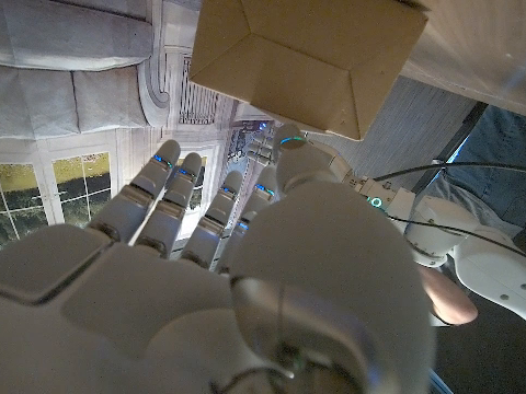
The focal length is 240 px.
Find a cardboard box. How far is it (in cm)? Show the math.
Pixel: (310, 57)
Endpoints: (197, 28), (398, 75)
Size in pixels = √((398 - 197)² + (75 - 28)²) = 206 px
True size ≈ 14.5 cm
Distance = focal length · true size / size in pixels = 240 · 14.5 / 206 = 16.9 cm
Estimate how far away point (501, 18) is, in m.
0.13
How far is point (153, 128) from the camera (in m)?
0.78
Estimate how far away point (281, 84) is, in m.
0.18
